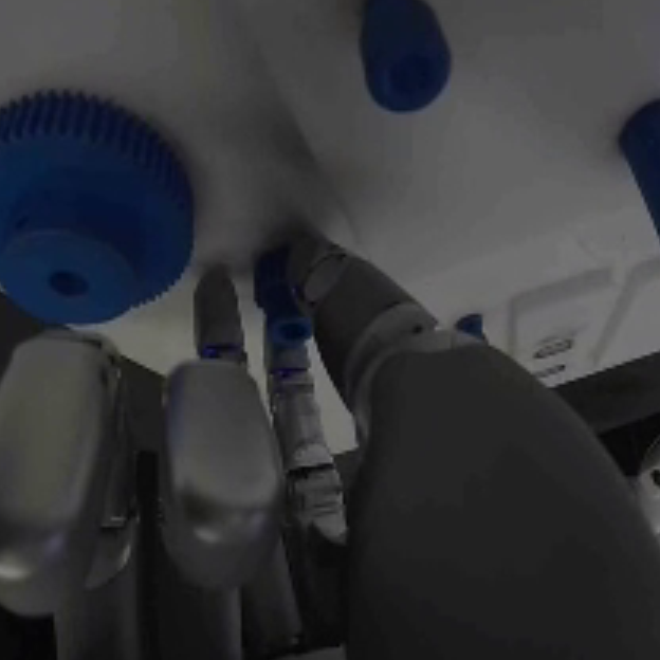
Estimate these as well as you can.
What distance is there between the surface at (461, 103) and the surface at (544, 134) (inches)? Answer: 0.9in
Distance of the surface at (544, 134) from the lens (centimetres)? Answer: 8.8cm
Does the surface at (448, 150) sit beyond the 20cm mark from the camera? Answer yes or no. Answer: no
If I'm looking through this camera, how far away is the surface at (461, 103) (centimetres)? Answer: 8.0cm
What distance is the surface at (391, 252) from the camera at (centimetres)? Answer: 12.4cm
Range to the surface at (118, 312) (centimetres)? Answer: 11.1cm
